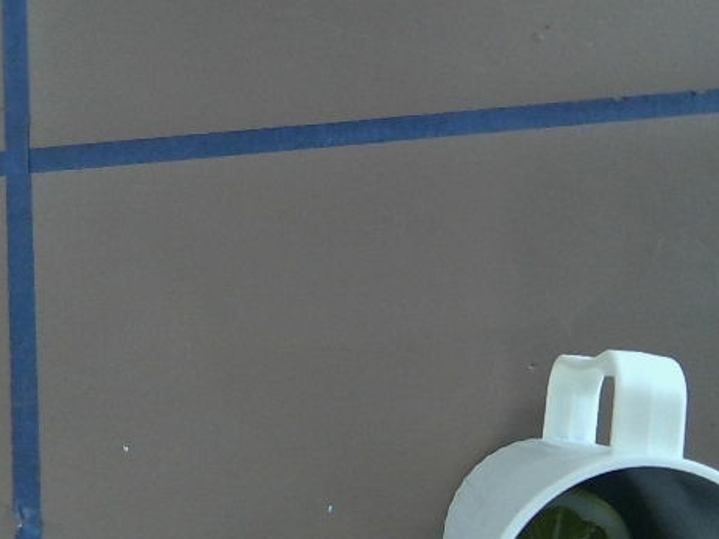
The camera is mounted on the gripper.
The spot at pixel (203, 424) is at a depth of 26.7 centimeters.
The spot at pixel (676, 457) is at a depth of 18.9 centimeters.
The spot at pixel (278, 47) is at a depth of 29.0 centimeters.
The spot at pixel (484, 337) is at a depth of 27.2 centimeters.
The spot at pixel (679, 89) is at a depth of 28.6 centimeters.
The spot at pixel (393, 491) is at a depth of 26.3 centimeters.
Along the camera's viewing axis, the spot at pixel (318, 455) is 26.5 centimeters out.
